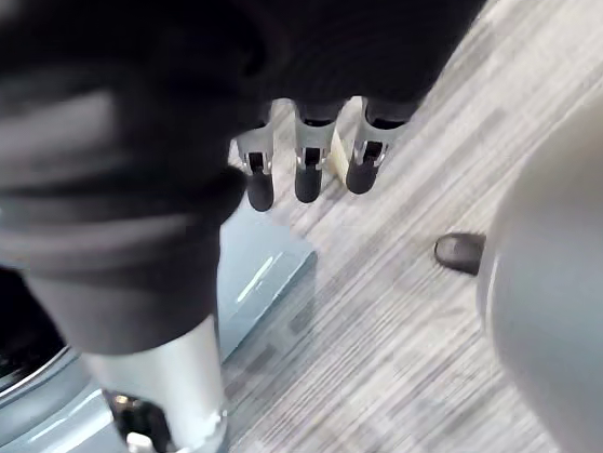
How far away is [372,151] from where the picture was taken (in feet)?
0.444

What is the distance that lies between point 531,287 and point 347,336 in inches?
17.84

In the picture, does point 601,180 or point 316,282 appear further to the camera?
point 316,282

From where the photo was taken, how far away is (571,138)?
0.656ft

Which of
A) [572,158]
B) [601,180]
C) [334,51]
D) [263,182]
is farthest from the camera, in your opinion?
[572,158]

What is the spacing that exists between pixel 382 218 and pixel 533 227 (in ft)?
1.464

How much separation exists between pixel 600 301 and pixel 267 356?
1.919ft

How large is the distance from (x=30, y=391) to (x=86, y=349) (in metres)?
0.403

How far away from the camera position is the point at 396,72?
0.204ft

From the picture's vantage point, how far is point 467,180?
0.608 m

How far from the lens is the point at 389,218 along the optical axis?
25.06 inches

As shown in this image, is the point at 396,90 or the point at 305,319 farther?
the point at 305,319

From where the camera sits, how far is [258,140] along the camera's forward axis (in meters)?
0.119

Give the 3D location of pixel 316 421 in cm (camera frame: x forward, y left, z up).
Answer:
(58.7, -2.7, -36.0)

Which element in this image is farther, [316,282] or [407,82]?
[316,282]

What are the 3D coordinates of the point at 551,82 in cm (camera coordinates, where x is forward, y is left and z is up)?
(60.0, -45.3, 26.0)

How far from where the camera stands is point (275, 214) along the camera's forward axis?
2.371 feet

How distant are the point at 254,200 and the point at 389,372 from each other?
0.526 m

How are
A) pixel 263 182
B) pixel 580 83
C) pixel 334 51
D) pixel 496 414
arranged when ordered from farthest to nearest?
1. pixel 580 83
2. pixel 496 414
3. pixel 263 182
4. pixel 334 51

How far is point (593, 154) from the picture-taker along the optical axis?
0.178 m

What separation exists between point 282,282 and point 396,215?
0.254m

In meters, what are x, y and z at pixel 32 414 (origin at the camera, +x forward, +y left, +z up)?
(0.348, 0.300, -0.210)

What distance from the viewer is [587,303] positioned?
15.8cm
